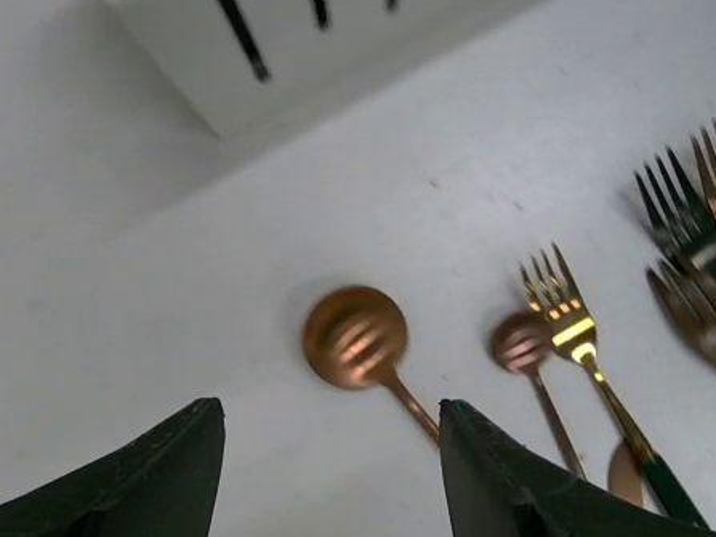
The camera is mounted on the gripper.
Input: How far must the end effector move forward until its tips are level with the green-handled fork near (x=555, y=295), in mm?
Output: About 121 mm
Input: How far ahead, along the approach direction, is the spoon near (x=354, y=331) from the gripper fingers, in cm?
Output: About 10.1 cm
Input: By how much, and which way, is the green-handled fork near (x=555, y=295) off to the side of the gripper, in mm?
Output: Right: 102 mm
